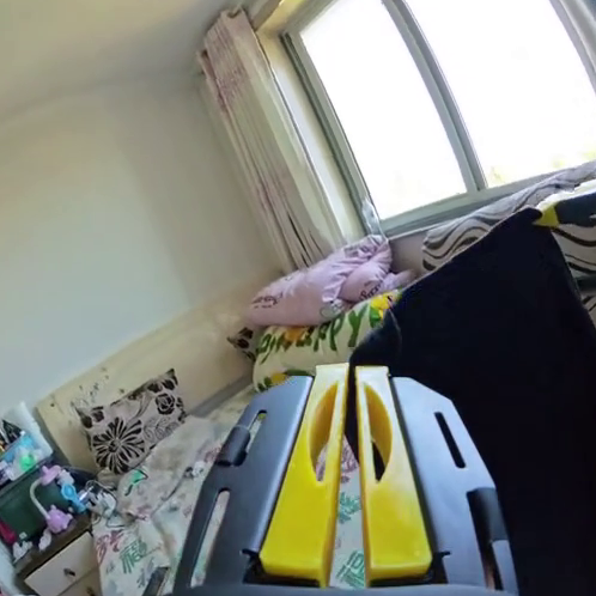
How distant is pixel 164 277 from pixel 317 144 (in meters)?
1.39

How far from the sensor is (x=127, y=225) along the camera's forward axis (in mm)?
2283

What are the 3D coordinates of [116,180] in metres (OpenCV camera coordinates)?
(-1.334, -0.892, 2.257)

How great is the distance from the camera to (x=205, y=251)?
256.2 centimetres

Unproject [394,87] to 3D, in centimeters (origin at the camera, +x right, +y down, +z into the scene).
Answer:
(50.2, -124.2, 172.0)

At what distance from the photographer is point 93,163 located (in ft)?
7.10

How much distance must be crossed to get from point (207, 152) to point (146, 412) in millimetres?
2017

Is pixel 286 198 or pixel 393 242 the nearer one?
pixel 393 242

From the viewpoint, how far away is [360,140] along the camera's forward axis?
207.1cm

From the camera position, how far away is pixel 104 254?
7.171ft

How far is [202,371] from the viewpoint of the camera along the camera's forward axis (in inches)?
92.01

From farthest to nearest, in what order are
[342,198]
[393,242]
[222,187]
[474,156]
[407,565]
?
1. [222,187]
2. [342,198]
3. [393,242]
4. [474,156]
5. [407,565]

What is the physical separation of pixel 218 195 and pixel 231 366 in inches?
53.25

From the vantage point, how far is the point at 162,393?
1.98m

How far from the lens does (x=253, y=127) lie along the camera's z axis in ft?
7.37

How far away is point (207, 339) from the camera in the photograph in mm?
2423

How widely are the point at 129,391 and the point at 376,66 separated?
8.182 ft

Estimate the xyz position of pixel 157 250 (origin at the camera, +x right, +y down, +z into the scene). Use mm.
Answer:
(-1026, -364, 2377)

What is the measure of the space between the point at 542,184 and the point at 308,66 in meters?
1.77

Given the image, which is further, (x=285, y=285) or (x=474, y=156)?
(x=285, y=285)

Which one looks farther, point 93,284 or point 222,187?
point 222,187

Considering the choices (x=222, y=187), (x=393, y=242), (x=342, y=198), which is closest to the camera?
(x=393, y=242)

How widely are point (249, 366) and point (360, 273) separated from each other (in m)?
1.25
